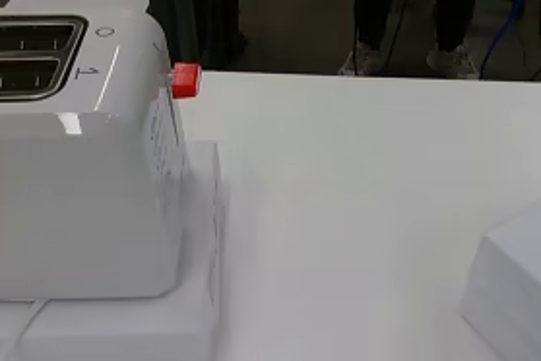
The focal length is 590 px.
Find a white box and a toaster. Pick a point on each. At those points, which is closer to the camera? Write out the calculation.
White box: pixel (509, 305), depth ~ 44.8 cm
Toaster: pixel (61, 150), depth ~ 36.8 cm
Depths: 36.8 < 44.8
Closer to the camera: toaster
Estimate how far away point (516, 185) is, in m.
0.625
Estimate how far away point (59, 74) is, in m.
0.392
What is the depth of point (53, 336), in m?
0.445
